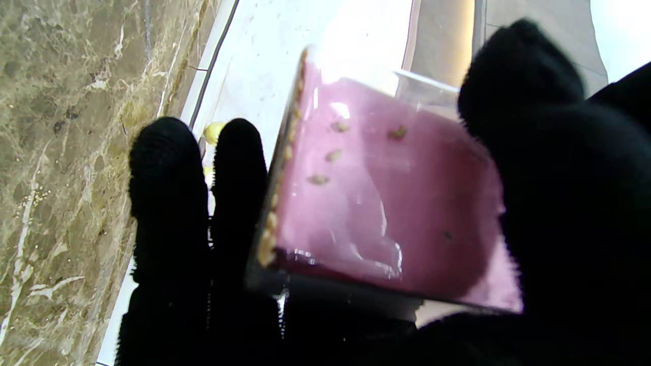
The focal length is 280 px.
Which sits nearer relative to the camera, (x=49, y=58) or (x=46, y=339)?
(x=49, y=58)

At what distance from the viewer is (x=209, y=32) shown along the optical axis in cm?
53.0

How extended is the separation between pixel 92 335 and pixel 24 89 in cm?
33.1

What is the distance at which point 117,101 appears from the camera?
304 millimetres

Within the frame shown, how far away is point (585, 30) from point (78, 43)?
2.941ft

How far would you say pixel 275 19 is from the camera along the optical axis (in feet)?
1.733

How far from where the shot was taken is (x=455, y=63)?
20.64 inches

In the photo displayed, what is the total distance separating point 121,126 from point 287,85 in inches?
10.33

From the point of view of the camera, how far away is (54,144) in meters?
0.234

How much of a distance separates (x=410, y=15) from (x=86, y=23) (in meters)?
0.521

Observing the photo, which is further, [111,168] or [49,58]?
[111,168]

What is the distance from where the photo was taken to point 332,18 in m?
0.519

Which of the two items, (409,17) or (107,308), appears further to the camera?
(409,17)

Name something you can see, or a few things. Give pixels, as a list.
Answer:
- pink package (386,213)

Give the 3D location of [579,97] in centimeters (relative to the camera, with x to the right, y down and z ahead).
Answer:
(5.2, -1.7, 5.4)

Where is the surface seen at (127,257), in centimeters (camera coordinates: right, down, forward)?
(-27.9, 11.2, 40.9)

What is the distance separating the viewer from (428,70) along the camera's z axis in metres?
0.514

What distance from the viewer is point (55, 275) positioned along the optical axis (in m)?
0.271
